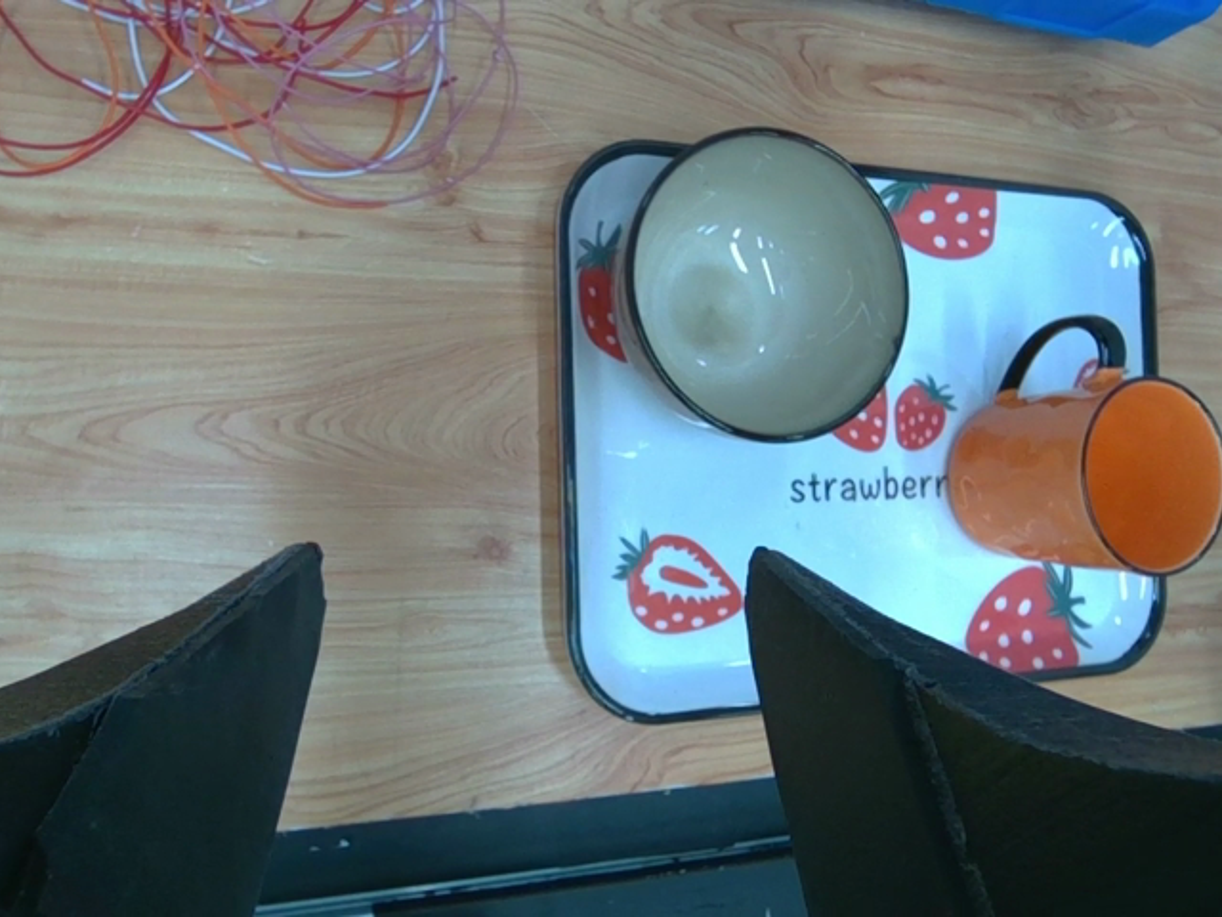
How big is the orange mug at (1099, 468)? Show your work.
Physical size ≈ 9.8 cm
Edges: (1034, 559), (1164, 379)
Apparent size = √((1164 − 1034)² + (559 − 379)²) = 222 px
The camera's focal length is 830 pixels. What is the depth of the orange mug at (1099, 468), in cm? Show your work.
Distance = focal length × physical size ÷ apparent size = 830 × 9.8 ÷ 222 = 36.6 cm
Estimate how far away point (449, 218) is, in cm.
36.9
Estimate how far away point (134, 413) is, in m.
0.331
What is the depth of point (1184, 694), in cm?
48.3
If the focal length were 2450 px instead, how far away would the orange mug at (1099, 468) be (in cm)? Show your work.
Distance = focal length × physical size ÷ apparent size = 2450 × 9.8 ÷ 222 = 108.2 cm
